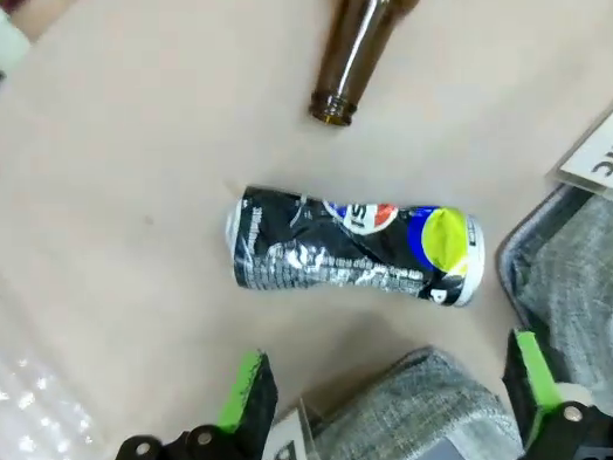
How far off is the spot at pixel [427, 145] from the spot at pixel [397, 357] (cm)?

13.8 cm

Find the distance between the spot at pixel [427, 145] and the camera. Give it in cm.

25.6 cm

So how far is the spot at pixel [536, 269] from the spot at pixel [607, 22] (cm)?

21.9 cm

Estimate depth: the spot at pixel [397, 357]. Give it in cm.

26.4 cm

